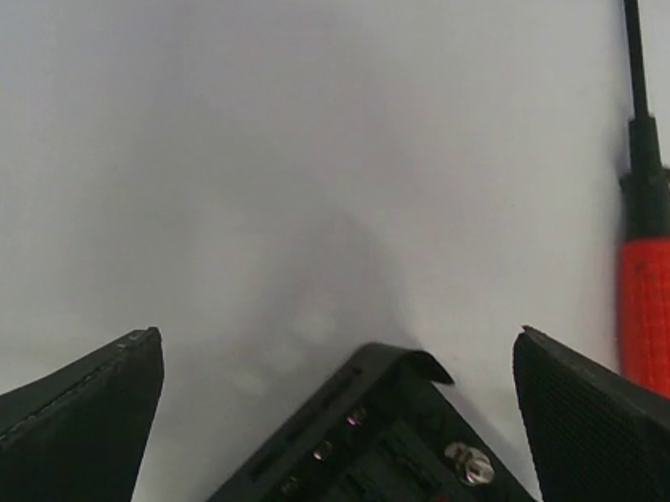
Prompt: So how far away from us is point 313,263 in this picture in centimeters? Digits only.
Response: 18.4

Prompt: Where along the depth axis is point 434,53, counting from the camera in centimeters? Digits only.
Response: 19.8

Prompt: I need to know if point 500,171 is closer than 38 cm to the camera.
Response: yes

Prompt: Along the viewing direction, how far away is point 570,74 in centimeters? Digits only.
Response: 21.0

Prompt: Please identify which of point 353,27 and point 659,437 is nearest the camera.
Response: point 659,437

Prompt: what is distance of point 496,341 to the camera
(Unit: centimeters) Digits only.
Response: 19.8

